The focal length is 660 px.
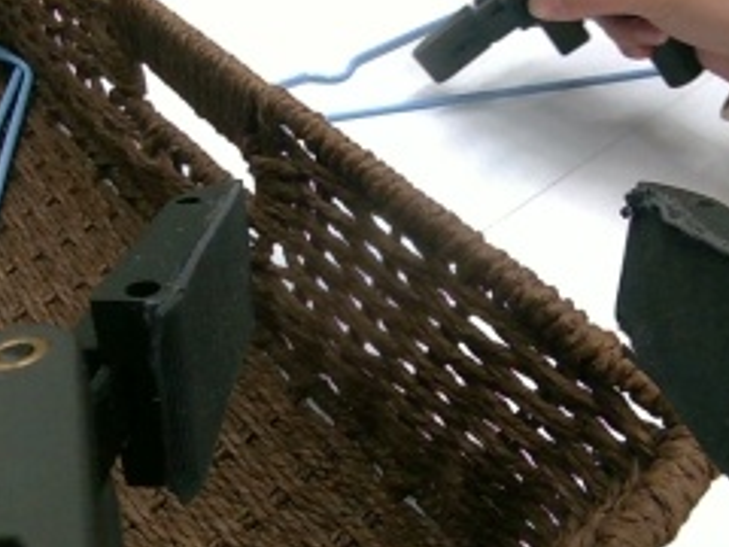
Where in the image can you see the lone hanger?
[481,95]

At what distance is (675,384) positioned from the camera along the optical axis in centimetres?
9.6

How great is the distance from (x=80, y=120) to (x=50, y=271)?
0.084 m

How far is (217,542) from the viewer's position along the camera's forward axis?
21.4 cm

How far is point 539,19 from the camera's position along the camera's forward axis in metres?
0.323

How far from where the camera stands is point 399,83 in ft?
1.310

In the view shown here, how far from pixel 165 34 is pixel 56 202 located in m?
0.124

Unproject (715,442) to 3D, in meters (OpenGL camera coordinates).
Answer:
(0.048, -0.023, -0.086)

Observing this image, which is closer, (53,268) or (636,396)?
(636,396)

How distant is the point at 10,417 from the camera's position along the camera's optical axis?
6.7cm

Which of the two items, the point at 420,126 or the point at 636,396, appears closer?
the point at 636,396

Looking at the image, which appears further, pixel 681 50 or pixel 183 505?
pixel 681 50

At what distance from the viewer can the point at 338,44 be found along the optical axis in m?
0.421

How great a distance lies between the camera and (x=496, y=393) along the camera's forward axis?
0.168 m

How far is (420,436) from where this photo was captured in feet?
0.672

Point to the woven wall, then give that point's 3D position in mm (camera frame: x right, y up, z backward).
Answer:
[435,335], at (19, -17, -177)

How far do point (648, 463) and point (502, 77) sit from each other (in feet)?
1.077

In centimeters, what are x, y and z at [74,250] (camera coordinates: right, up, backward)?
(-12.4, 1.0, -28.8)

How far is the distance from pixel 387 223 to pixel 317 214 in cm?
3.1
